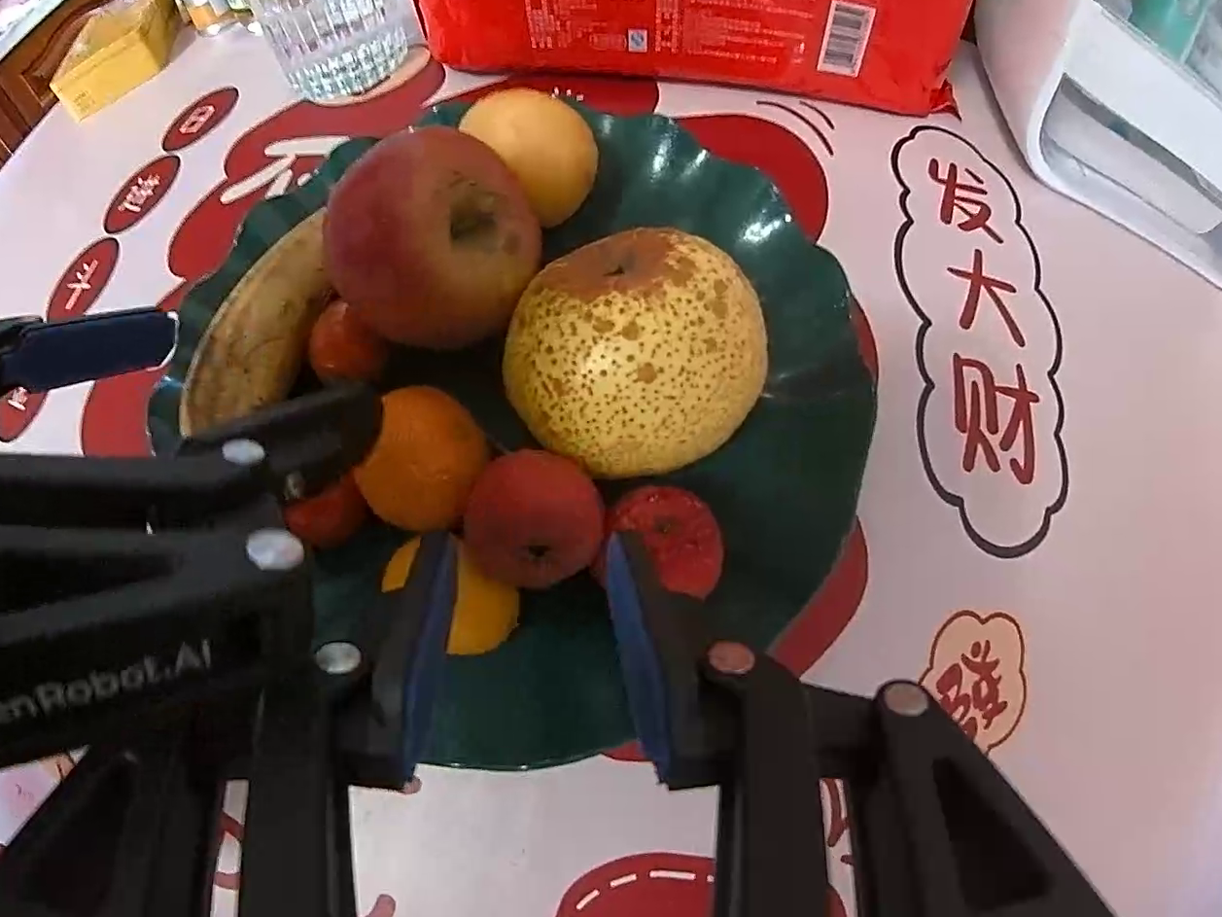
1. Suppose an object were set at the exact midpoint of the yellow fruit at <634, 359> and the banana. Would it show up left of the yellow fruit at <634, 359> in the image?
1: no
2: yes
2
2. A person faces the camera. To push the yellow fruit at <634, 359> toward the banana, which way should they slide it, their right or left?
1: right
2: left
1
